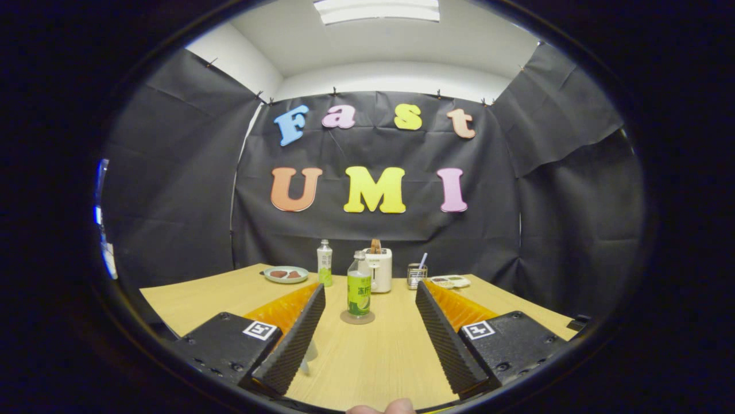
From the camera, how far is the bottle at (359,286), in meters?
0.424
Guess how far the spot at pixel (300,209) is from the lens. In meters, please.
0.974
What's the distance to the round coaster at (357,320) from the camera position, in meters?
0.404
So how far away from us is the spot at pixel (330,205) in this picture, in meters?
0.975
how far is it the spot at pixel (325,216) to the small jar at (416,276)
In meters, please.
0.576
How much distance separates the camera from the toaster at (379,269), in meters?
0.640
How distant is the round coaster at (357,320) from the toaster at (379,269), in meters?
0.260
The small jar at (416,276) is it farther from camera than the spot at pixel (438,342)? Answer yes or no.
yes
